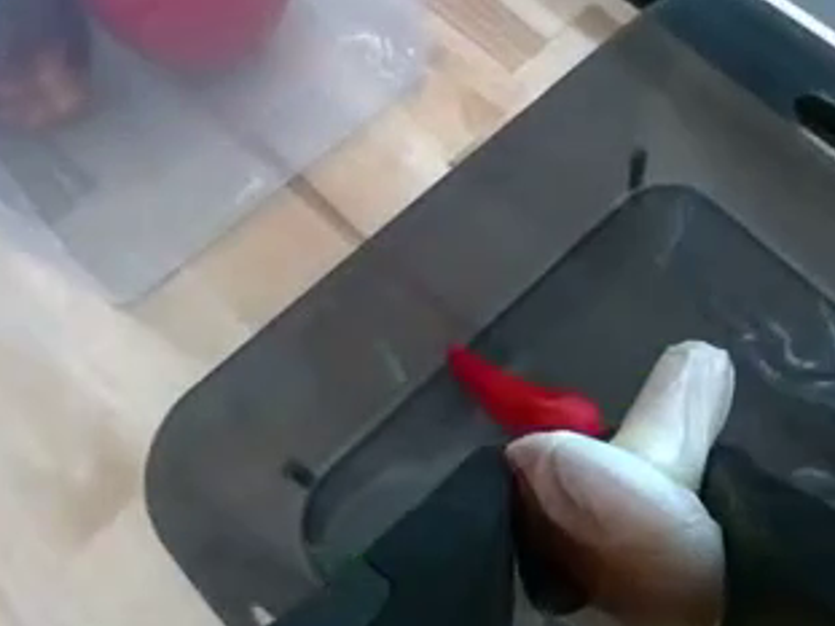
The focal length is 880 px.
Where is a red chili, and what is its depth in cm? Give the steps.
Position in the image: (524, 393)
Endpoints: (454, 377), (593, 434)
Apparent size = √((593 - 454)² + (434 - 377)²) = 150 px
Actual size ≈ 4.7 cm
Depth = focal length × actual size / apparent size = 880 × 4.7 / 150 = 27.6 cm
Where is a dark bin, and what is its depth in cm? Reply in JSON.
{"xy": [763, 270], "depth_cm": 28.8}
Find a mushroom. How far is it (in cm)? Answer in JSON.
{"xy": [624, 498], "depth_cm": 9.4}
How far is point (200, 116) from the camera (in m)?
0.246
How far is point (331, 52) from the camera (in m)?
0.267
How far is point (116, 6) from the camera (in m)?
0.195
